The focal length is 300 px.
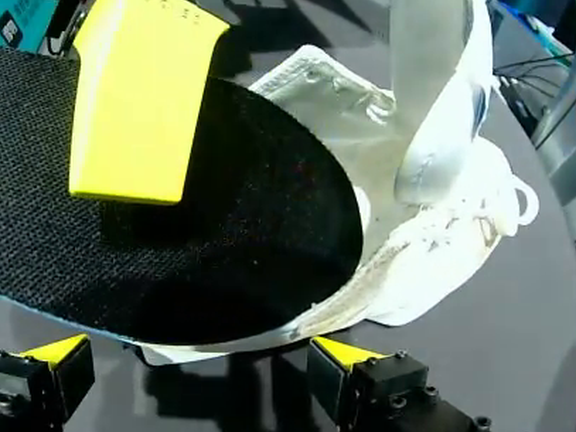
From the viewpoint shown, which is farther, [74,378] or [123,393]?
[123,393]

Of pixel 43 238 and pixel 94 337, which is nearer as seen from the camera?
pixel 43 238

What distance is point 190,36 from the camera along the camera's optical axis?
0.047 metres

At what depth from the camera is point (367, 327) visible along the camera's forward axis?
0.176 m

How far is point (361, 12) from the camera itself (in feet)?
1.125

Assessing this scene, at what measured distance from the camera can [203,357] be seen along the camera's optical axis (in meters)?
0.154

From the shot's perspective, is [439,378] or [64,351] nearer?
[64,351]

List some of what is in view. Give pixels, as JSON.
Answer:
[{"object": "shoe", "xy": [438, 179]}]

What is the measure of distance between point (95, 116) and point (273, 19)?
35.3cm

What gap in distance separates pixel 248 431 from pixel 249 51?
32.4 centimetres

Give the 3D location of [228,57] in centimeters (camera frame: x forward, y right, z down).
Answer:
(27.0, -5.1, -16.1)

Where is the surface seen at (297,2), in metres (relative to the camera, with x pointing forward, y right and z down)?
(0.338, 0.033, -0.292)

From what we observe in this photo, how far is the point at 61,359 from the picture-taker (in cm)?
6.6

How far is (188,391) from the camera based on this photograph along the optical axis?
0.148 m

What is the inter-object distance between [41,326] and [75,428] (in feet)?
0.258

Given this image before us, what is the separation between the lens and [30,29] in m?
0.253

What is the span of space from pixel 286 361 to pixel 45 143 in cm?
16.4

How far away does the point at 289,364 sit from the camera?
6.40 inches
